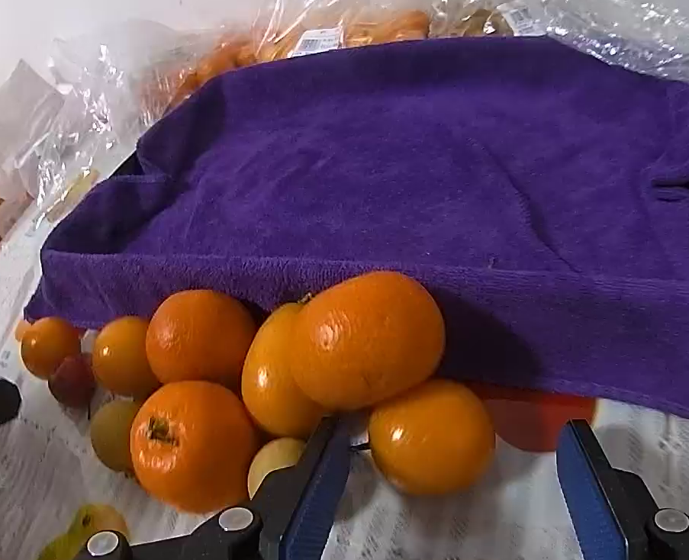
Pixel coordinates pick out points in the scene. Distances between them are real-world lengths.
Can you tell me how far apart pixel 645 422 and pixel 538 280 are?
0.055 m

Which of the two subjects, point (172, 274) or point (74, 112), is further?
point (74, 112)

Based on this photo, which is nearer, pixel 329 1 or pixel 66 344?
pixel 66 344

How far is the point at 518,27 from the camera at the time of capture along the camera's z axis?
0.890ft

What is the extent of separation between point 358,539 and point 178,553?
0.206 feet

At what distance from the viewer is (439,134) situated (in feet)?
0.793

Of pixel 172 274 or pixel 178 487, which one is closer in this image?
pixel 178 487

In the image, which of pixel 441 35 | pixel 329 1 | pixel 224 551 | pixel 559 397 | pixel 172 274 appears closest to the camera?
pixel 224 551

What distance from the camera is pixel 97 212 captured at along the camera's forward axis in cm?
25.8

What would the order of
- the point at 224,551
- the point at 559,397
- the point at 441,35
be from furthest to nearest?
the point at 441,35 > the point at 559,397 > the point at 224,551

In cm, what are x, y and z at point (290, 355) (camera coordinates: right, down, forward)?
(-1.5, 2.0, 12.6)

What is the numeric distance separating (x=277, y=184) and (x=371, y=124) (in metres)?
0.069

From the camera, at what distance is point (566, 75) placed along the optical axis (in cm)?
23.2

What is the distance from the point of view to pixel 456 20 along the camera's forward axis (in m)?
0.305

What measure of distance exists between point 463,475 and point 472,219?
11.3 centimetres

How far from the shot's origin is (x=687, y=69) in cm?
17.3

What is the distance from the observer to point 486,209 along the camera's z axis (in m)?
0.188

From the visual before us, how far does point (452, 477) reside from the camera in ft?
0.342

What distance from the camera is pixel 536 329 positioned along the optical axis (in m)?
0.121

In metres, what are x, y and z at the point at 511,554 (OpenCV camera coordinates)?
(0.040, 0.072, 0.102)

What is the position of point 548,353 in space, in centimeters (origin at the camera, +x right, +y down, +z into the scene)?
(5.7, 2.1, 12.3)

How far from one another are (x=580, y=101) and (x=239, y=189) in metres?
0.200

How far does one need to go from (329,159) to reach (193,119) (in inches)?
5.24
